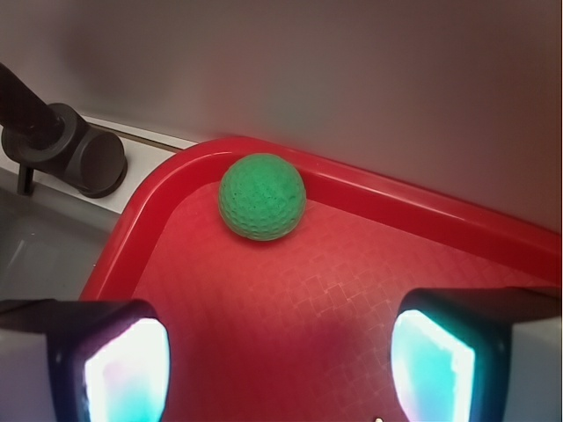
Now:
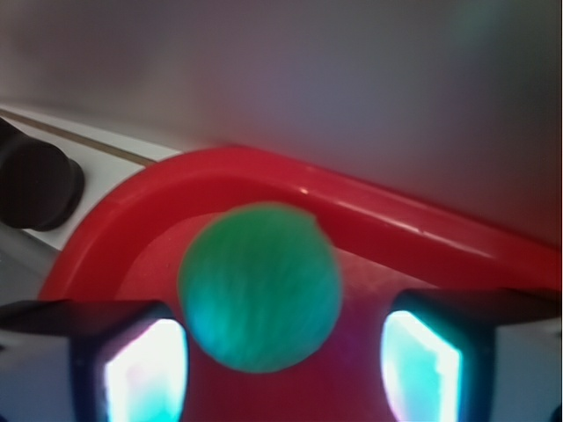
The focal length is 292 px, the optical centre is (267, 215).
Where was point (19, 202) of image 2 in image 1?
[96, 174]
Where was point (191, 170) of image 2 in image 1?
[209, 150]
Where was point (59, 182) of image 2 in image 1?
[118, 162]
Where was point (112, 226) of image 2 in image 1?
[161, 185]
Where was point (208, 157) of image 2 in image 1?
[219, 142]
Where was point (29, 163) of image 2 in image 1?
[104, 148]
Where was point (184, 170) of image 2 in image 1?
[204, 150]
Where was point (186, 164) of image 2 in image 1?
[206, 147]
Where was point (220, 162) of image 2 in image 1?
[226, 145]
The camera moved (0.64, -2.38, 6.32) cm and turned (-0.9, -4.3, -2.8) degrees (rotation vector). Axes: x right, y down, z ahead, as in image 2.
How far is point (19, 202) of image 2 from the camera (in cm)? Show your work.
In image 1: (96, 174)
Lens distortion: too large to triangulate
Depth ≈ 9.2 cm
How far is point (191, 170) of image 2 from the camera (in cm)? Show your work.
In image 1: (209, 150)
Lens distortion: small
Without the rotation = (209, 150) rotated by (0.9, 4.3, 2.8) degrees = (235, 144)
Shift in x = 235 − 191 = 44 px
Pixels from centre = 235 − 267 = -32 px
Depth = (focal length × move right − pixels from centre × move ahead) / shift = (292 × 0.64 − (-32) × 6.32) / 44 = (186.88 − (-202.24)) / 44 = 389.12 / 44 = 8.8 cm
